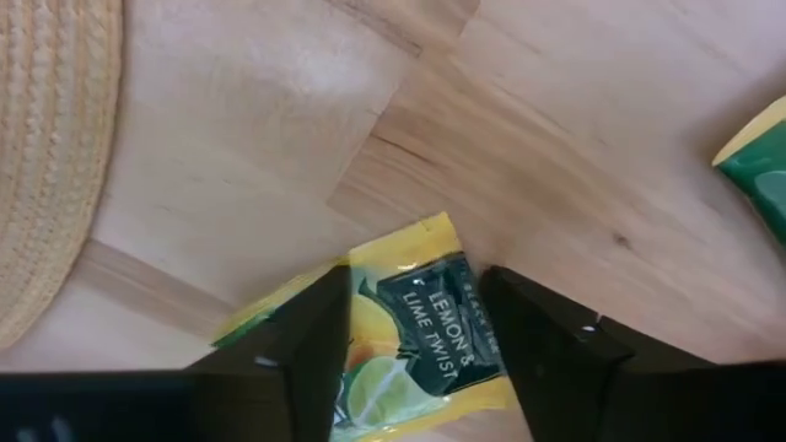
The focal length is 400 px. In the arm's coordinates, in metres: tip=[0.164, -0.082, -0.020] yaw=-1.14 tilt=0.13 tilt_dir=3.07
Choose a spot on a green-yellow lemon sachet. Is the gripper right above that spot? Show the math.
Green-yellow lemon sachet: pixel (423, 356)
Spot straight below the gripper: (430, 288)
Error right in the picture ≈ -0.002 m
Error up in the picture ≈ -0.020 m
Picture right, in the arm's axes = (cos(yaw), sin(yaw)) = (cos(-1.14), sin(-1.14)) = (0.418, -0.909)
Picture up, in the arm's axes = (-sin(yaw), cos(yaw)) = (0.909, 0.418)
Move = error right × picture right + error up × picture up = -0.002 × (0.418, -0.909) + (-0.020) × (0.909, 0.418) = (-0.019, -0.007) m
New position = tip + move = (0.164, -0.082) + (-0.019, -0.007) = (0.145, -0.089) m
Length of the move = √((-0.019)² + (-0.007)²) = 0.02025 m
Lined up (within 0.02 m)? 0.02025 ≥ 0.02, so no
